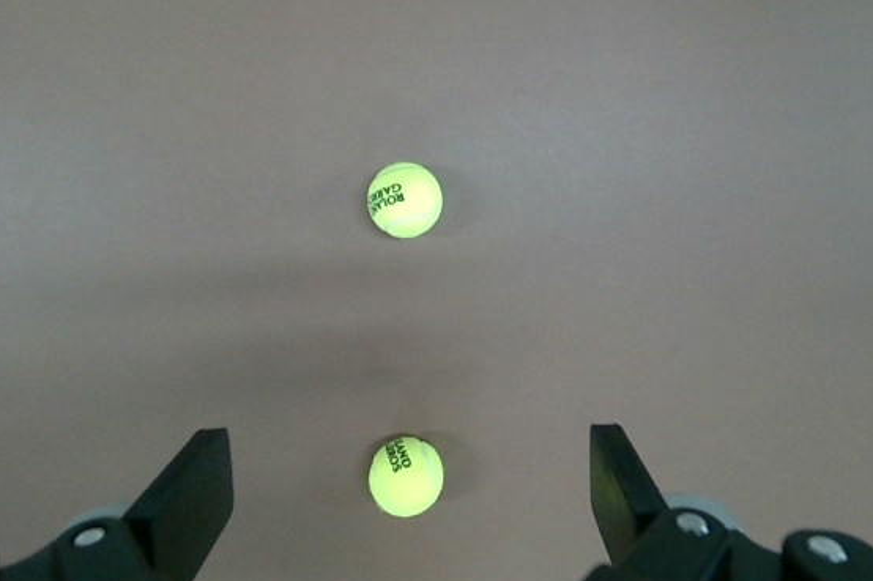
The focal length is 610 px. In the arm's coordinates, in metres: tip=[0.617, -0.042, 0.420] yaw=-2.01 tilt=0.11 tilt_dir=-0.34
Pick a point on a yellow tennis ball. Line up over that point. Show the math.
Yellow tennis ball: pixel (404, 196)
Spot straight below the gripper: (441, 274)
Offset right in the picture: about -0.029 m
Offset up in the picture: about 0.075 m
Picture right, in the arm's axes = (cos(yaw), sin(yaw)) = (cos(-2.01), sin(-2.01)) = (-0.425, -0.905)
Picture up, in the arm's axes = (-sin(yaw), cos(yaw)) = (0.905, -0.425)
Move = offset right * picture right + offset up * picture up = -0.029 * (-0.425, -0.905) + 0.075 * (0.905, -0.425) = (0.080, -0.006) m
Target = tip + move = (0.617, -0.042) + (0.080, -0.006) = (0.697, -0.048) m
Distance to move = sqrt(0.080^2 + (-0.006)^2) = 0.080 m
Lined up already (within 0.02 m)? 0.080 >= 0.02, so no
